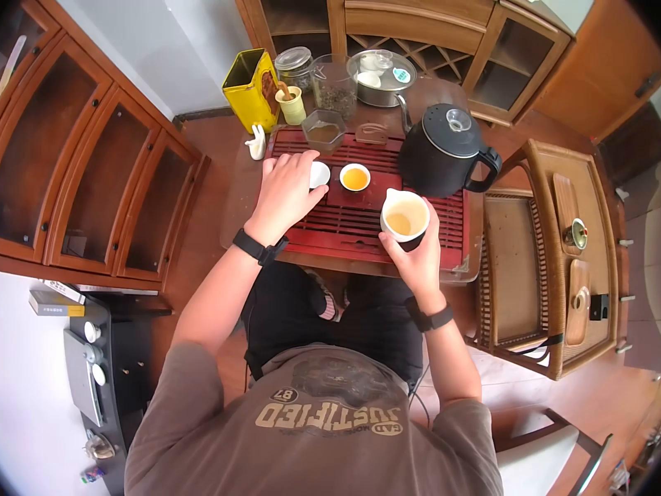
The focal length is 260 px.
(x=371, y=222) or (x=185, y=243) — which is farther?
(x=185, y=243)

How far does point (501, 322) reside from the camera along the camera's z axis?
95.7cm

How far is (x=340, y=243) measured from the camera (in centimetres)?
46.4

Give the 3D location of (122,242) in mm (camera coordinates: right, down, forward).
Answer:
(-902, -28, 835)

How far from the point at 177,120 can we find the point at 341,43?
1228 millimetres

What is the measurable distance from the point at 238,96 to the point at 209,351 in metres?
0.49

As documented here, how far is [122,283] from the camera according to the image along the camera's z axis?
2.970 ft

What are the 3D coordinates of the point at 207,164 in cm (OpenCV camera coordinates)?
(-75.2, -51.7, 138.1)

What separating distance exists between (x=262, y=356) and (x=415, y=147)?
537 mm

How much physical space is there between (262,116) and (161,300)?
1.19m

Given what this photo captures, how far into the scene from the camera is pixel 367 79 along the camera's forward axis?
51.5cm

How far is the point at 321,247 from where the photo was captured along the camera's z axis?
1.534 ft

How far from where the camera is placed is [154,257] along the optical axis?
1.12 metres

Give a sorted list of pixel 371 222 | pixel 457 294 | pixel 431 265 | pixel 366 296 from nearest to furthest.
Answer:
pixel 431 265, pixel 371 222, pixel 366 296, pixel 457 294

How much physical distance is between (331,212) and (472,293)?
0.83 metres

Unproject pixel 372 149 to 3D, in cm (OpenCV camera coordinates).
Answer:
(8.8, -20.6, 50.4)

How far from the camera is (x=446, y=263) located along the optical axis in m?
0.44

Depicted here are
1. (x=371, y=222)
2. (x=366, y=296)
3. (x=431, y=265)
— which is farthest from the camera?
(x=366, y=296)

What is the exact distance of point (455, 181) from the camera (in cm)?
41.9

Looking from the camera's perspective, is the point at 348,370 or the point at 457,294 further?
the point at 457,294

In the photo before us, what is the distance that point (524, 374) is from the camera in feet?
3.22

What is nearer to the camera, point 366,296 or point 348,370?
point 348,370

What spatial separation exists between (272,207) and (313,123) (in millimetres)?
204
